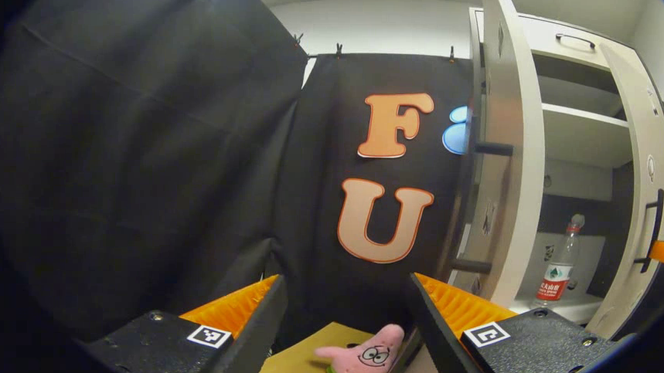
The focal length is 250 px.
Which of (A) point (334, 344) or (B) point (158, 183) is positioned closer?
(B) point (158, 183)

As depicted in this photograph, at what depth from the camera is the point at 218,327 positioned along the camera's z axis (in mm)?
87

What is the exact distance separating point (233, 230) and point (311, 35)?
1368 millimetres

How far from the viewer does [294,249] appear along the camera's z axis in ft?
2.984

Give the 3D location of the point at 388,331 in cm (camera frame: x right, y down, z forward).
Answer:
(11.9, 38.6, 46.8)

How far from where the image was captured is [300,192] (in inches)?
36.43

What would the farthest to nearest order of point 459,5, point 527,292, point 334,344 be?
point 459,5 → point 334,344 → point 527,292

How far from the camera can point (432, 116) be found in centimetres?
83.7

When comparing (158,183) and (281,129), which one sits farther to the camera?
(281,129)

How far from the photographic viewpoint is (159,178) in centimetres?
48.9

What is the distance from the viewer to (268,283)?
0.142m

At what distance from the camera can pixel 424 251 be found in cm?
81.4

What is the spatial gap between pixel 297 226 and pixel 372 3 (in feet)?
5.294

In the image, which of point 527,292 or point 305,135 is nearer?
point 527,292

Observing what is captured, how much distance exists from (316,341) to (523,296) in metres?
0.680

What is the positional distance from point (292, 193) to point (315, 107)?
15.92 inches

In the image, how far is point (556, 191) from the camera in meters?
0.455

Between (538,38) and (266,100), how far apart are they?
0.851 meters

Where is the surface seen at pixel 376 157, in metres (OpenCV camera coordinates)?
(0.162, -0.122, 0.894)

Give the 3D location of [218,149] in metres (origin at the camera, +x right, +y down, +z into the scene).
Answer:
(-0.329, -0.112, 0.652)

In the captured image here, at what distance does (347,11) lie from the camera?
4.088ft

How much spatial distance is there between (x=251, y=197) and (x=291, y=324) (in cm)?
64.7

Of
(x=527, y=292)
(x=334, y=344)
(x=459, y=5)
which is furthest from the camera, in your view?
(x=459, y=5)
